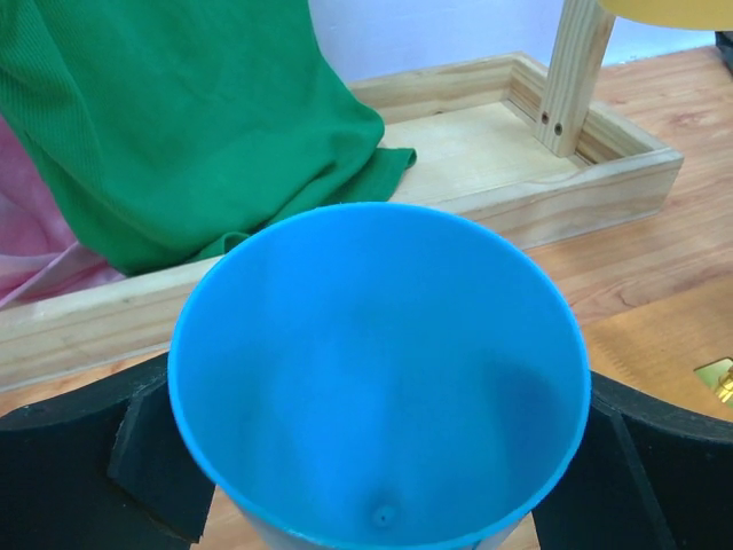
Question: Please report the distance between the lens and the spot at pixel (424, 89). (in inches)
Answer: 18.5

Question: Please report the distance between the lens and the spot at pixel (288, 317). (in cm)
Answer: 12.1

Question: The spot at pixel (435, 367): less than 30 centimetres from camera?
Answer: Yes.

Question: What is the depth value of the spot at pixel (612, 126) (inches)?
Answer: 14.5

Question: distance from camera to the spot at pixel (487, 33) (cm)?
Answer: 53.3

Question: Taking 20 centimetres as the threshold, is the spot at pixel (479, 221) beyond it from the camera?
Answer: Yes.

